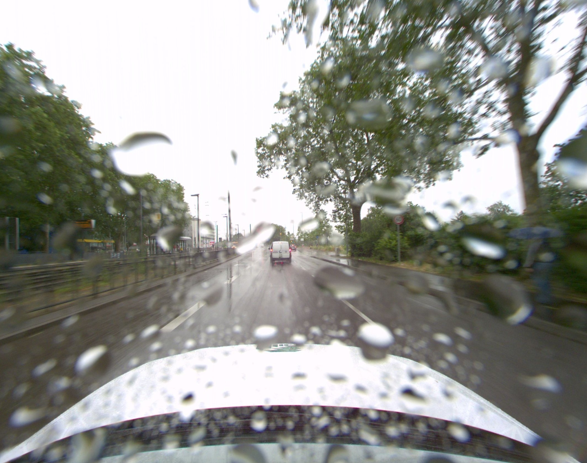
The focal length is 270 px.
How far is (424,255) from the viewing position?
15356 mm

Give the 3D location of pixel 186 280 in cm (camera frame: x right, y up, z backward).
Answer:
(-460, -206, -1110)

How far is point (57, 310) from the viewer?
5.33m

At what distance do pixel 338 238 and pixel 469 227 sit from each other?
41808mm

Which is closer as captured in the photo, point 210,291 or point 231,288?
point 210,291

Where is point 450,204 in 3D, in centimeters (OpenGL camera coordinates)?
(852, 143, -1540)

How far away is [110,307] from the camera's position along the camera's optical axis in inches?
246

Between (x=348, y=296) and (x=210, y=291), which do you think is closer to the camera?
(x=348, y=296)

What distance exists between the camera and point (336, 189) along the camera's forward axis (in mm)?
32359

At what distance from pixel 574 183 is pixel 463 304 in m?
40.6

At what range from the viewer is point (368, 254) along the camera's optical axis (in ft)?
72.8

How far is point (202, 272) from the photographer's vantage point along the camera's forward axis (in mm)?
14562

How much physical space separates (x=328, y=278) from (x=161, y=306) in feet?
35.0

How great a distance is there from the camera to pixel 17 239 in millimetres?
24595

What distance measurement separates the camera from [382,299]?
749 cm

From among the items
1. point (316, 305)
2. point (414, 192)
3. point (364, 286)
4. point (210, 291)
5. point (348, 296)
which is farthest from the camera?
point (414, 192)

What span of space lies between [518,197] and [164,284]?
39.5ft

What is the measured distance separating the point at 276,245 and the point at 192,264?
7385 millimetres

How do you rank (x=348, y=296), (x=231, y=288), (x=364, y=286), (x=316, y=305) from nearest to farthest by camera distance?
(x=316, y=305) → (x=348, y=296) → (x=231, y=288) → (x=364, y=286)

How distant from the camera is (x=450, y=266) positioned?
41.2ft

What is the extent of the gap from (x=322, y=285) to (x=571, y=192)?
39124 millimetres

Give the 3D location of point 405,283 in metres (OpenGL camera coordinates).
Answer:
(4.17, -1.95, -10.38)
